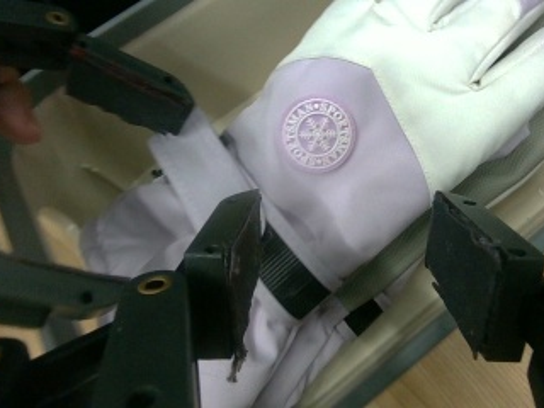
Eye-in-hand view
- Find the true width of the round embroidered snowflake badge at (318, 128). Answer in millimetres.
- around 28 millimetres
